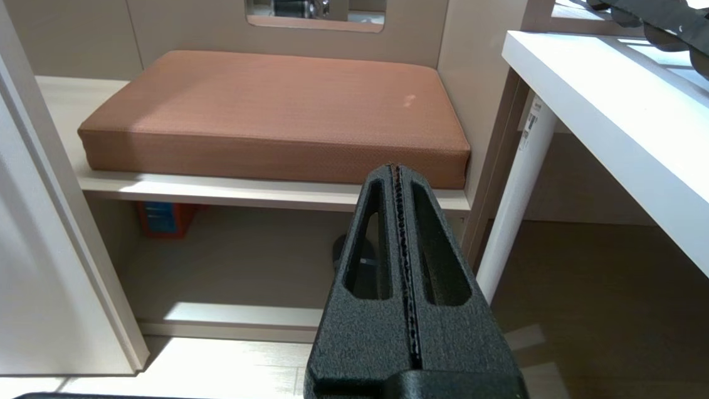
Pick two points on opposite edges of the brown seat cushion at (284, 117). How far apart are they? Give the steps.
Real size ≈ 65.5 cm
Opposite edges: (98, 107), (461, 127)
Apparent size = √((461 − 98)² + (127 − 107)²) = 364 px
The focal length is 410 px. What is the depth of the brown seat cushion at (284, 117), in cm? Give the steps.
Distance from the camera = focal length × real size ÷ apparent size = 410 × 65.5 ÷ 364 = 73.8 cm
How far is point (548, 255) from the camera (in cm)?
118.8
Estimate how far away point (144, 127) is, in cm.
68.3
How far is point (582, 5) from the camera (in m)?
0.576
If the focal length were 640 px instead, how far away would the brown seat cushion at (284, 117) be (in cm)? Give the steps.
Distance from the camera = focal length × real size ÷ apparent size = 640 × 65.5 ÷ 364 = 115.2 cm
